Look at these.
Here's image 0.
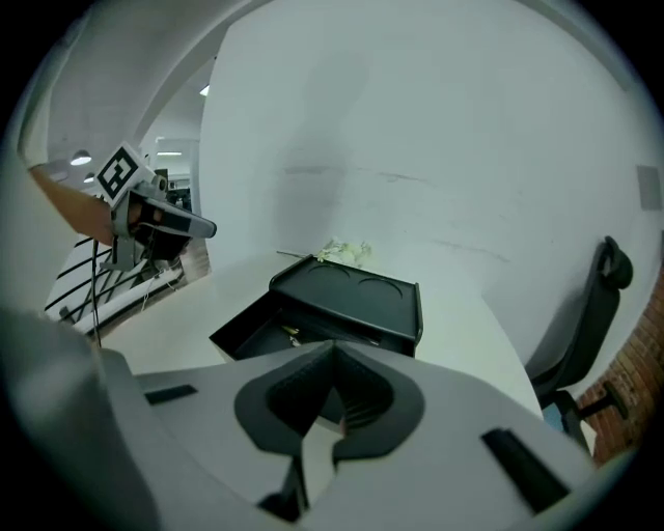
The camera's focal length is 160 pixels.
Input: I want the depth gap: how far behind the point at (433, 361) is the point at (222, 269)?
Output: 20.5 cm.
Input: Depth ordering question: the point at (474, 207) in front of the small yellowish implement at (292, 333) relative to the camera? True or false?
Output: False.
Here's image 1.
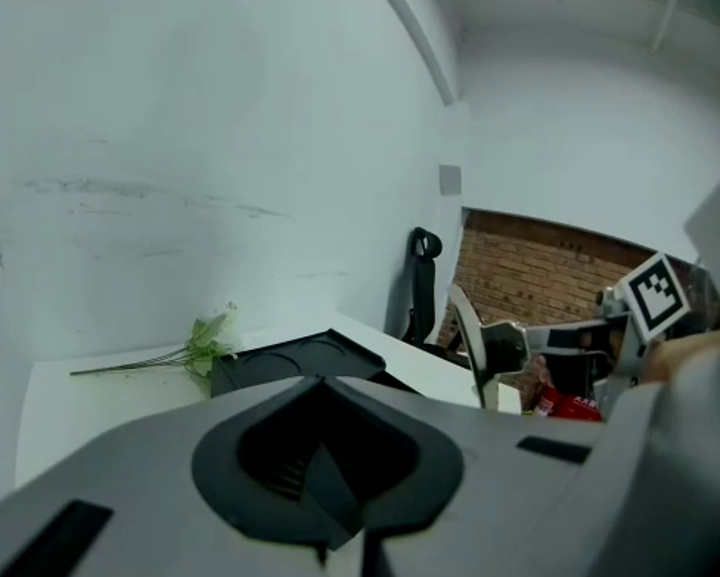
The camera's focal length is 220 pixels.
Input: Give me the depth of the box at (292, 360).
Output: 33.9 cm.
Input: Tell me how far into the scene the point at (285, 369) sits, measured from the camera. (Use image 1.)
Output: 31.2 cm.
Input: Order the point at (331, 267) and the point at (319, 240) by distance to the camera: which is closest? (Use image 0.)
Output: The point at (331, 267).
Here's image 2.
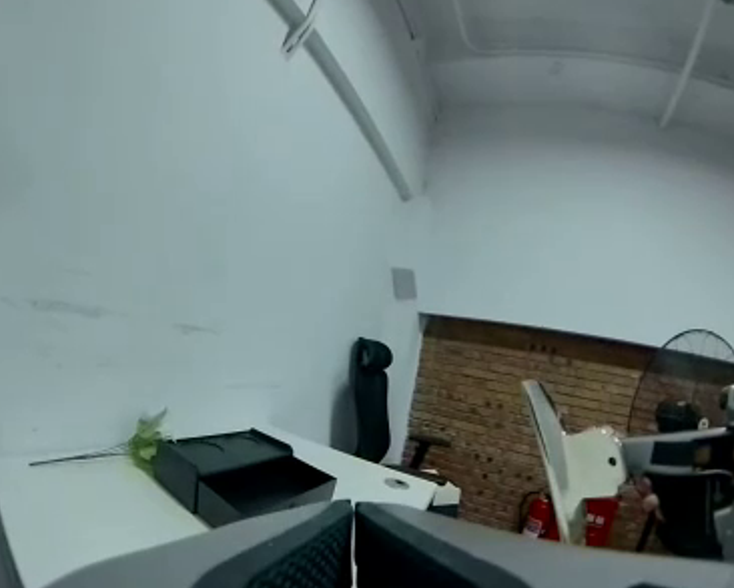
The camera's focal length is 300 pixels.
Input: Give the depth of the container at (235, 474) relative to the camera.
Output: 45.5 cm.
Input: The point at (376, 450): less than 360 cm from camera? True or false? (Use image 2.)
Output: True.
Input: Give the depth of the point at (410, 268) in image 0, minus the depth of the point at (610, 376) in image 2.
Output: -118.0 cm.
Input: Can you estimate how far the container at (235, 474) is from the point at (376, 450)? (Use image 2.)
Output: 118.8 cm.
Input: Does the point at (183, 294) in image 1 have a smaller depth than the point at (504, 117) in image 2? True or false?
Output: True.
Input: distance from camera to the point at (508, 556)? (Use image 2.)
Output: 5.2 cm.
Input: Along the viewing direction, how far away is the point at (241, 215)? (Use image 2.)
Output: 85.3 cm.
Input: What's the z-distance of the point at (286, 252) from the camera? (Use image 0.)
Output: 58.3 cm.
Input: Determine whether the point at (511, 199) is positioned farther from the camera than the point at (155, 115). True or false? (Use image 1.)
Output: True.
